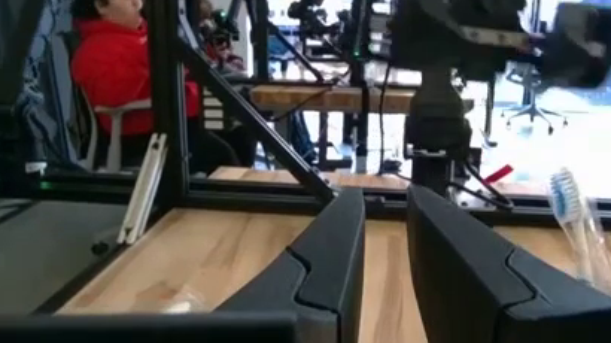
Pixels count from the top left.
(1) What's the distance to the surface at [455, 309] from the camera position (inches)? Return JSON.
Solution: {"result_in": 3.1}
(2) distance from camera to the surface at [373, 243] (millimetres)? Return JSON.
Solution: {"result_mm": 590}
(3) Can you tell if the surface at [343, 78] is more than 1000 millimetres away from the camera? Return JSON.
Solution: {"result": true}
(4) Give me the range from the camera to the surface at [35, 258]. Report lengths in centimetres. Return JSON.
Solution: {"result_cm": 234.6}
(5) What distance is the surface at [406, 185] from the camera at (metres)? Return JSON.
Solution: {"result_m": 0.722}
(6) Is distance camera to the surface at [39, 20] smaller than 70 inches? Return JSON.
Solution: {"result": true}
